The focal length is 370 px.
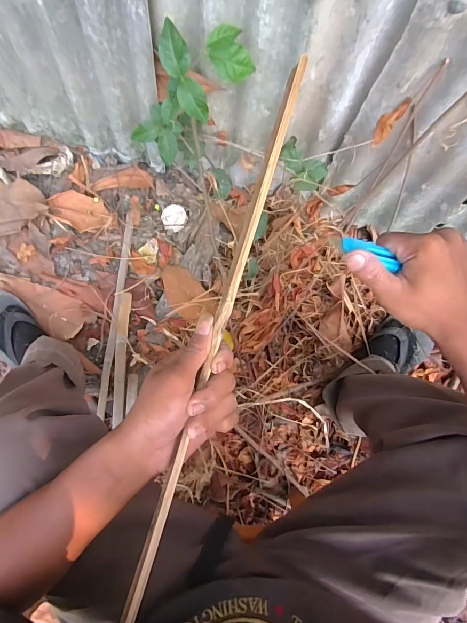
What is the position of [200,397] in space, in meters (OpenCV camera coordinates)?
(-0.026, 0.070, 0.280)

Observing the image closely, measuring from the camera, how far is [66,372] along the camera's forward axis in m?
0.602

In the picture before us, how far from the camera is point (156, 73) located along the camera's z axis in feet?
2.143

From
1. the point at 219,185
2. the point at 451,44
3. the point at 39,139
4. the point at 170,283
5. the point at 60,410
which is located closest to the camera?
the point at 60,410

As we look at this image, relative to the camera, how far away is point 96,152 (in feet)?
2.869

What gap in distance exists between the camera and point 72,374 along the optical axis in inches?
24.09

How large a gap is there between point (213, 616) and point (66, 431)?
0.258m

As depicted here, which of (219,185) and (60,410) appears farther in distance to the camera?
(219,185)

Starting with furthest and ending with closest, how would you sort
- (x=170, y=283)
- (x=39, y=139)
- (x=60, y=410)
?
(x=39, y=139), (x=170, y=283), (x=60, y=410)

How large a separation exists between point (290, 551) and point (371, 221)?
71.8cm

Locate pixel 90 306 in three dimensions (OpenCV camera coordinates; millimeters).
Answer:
(-314, -6, 789)

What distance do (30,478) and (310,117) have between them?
72.8cm

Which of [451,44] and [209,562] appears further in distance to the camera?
[451,44]

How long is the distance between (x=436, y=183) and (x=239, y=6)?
1.482 ft

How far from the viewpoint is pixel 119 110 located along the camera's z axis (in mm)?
739

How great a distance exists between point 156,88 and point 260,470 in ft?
2.406

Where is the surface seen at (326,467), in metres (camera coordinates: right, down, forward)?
(0.199, 0.343, 0.768)

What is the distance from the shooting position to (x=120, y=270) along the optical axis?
79.9 cm

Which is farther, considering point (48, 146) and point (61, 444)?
point (48, 146)

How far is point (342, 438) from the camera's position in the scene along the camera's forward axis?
0.787m

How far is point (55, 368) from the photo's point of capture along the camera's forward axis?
578mm

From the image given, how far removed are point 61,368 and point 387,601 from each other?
0.556 m

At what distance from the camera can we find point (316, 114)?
0.719 meters
